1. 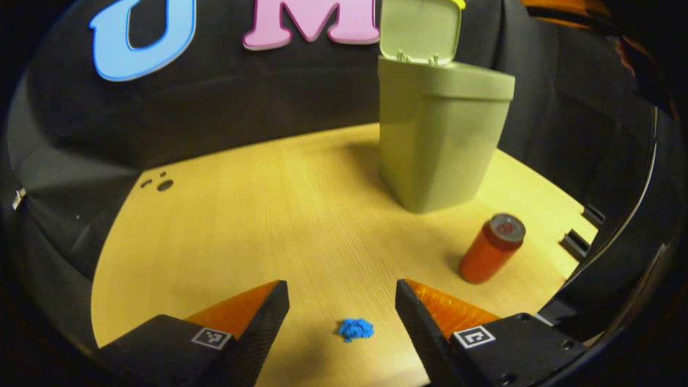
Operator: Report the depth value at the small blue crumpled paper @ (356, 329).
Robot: The small blue crumpled paper @ (356, 329) sits about 21.2 cm away.
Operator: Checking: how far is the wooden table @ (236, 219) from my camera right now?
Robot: It's roughly 36.8 cm from the lens.
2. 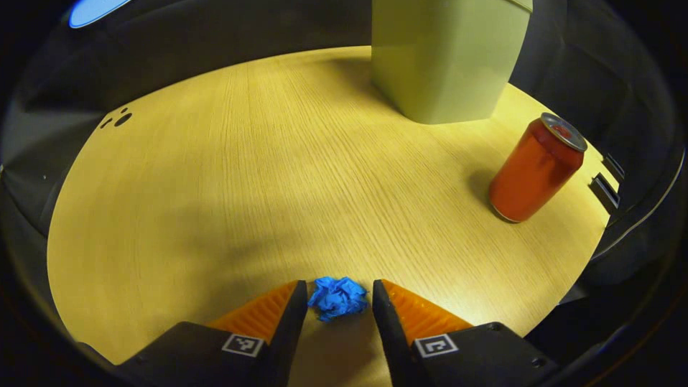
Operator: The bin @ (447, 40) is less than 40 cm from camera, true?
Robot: yes
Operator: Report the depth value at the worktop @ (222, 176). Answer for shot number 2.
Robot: Around 20.8 cm.
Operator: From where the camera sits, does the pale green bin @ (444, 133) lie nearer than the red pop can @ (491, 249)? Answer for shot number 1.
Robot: no
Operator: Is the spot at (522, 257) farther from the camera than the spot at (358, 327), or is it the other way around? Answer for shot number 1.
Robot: The spot at (522, 257) is further.
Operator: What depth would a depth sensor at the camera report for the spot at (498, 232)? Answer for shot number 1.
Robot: About 20.7 cm.
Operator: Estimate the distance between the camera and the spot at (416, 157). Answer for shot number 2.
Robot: Close to 22.8 cm.
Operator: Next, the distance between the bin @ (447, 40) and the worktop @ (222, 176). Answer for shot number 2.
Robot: Close to 28.2 cm.
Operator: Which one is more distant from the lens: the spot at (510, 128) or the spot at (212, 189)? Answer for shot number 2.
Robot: The spot at (510, 128) is further.
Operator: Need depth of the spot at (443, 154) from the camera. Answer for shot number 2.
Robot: Roughly 23.3 cm from the viewpoint.
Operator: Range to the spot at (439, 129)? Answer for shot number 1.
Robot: It's about 27.4 cm away.
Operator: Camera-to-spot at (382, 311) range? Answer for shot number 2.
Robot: Roughly 10.3 cm.
